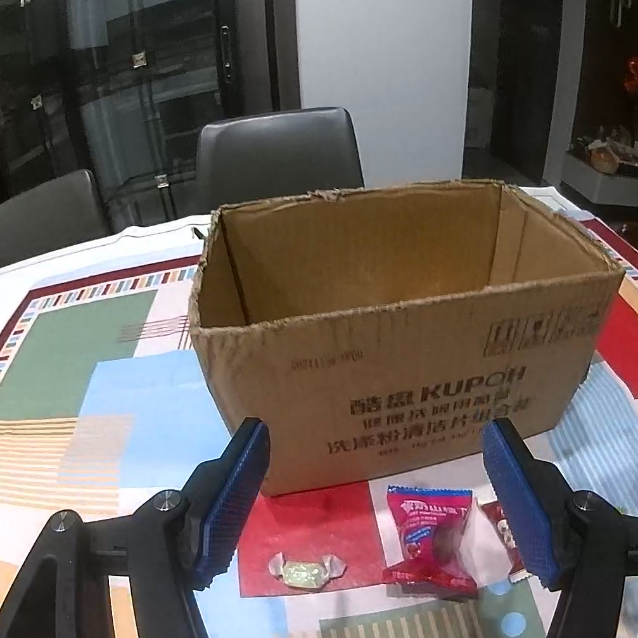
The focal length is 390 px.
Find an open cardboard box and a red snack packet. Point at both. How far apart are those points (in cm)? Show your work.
Open cardboard box: pixel (413, 362), depth ≈ 18.3 cm
Red snack packet: pixel (430, 533), depth ≈ 19.8 cm
Offset across the image ≈ 10.2 cm
Depth offset = 19.8 - 18.3 = 1.5 cm
Total distance = sqrt(offset across the image^2 + depth offset^2) = sqrt(10.2^2 + 1.5^2) = 10.3 cm
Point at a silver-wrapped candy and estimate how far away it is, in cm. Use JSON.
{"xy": [306, 569], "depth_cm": 20.0}
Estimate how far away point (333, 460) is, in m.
0.224
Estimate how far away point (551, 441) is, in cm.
27.6
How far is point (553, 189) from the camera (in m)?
0.681
